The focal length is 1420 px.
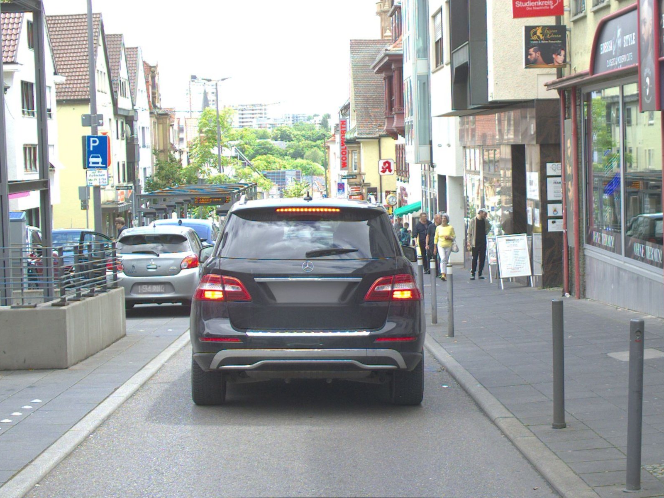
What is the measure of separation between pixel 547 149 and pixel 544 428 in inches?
701

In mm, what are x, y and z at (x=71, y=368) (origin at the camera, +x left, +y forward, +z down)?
(2674, 14593, 1216)

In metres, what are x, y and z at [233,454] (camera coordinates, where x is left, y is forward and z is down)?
(0.66, 9.49, 1.36)

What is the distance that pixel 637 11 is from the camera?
19.6m

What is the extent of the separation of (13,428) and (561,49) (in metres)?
15.1

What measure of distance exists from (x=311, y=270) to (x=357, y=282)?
363 mm

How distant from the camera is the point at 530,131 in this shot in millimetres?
29650

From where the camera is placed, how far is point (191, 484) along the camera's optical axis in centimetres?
850

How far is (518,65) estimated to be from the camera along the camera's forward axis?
27.4 meters

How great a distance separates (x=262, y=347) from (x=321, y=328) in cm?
47

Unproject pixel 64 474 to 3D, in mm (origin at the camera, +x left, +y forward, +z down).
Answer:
(1622, 8622, 1358)

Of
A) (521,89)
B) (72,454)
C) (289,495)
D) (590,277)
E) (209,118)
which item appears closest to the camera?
(289,495)

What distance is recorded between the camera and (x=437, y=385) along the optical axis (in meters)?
13.6

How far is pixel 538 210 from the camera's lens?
31417 mm

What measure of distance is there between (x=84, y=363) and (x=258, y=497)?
7316mm

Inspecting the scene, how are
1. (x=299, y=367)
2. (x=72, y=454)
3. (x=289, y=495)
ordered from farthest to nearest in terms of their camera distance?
(x=299, y=367)
(x=72, y=454)
(x=289, y=495)

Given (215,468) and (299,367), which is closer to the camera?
(215,468)

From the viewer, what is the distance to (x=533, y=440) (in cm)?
1001

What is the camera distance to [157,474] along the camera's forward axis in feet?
29.1

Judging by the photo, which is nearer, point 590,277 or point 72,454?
point 72,454

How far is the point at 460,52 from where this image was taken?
36168 mm

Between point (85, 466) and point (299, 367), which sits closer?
point (85, 466)

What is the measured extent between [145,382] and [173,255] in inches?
368
